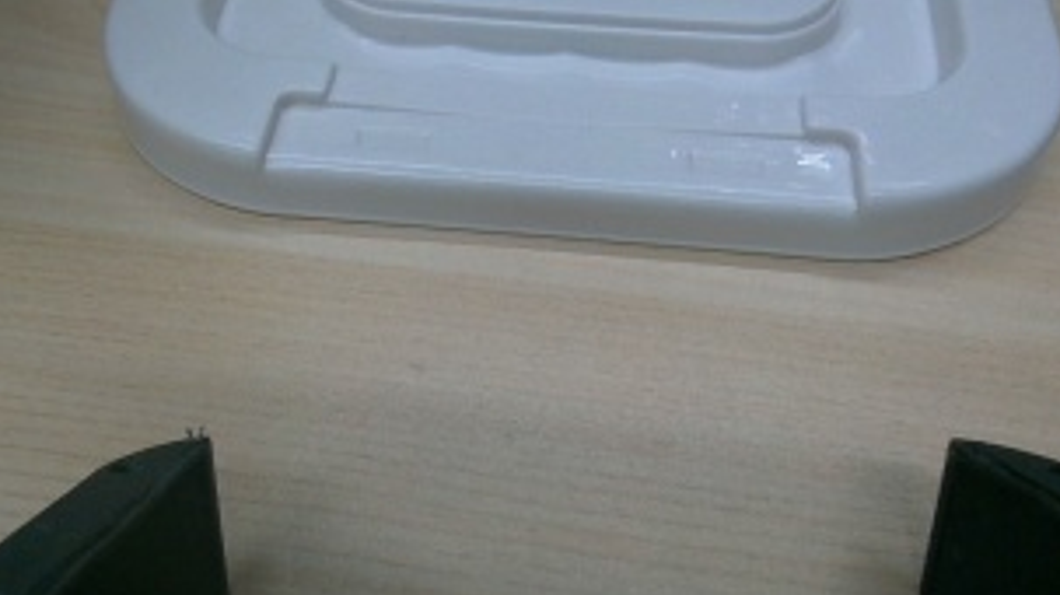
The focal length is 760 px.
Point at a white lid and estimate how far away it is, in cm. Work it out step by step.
Location: (816, 127)
Endpoints: (131, 127), (1054, 127)
Size in pixels = 1054 - 131 = 923 px
Physical size ≈ 15.2 cm
Depth = focal length * physical size / size in pixels = 760 * 15.2 / 923 = 12.5 cm
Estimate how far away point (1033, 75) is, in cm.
12.6
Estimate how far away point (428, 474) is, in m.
0.108
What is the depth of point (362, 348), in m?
0.118
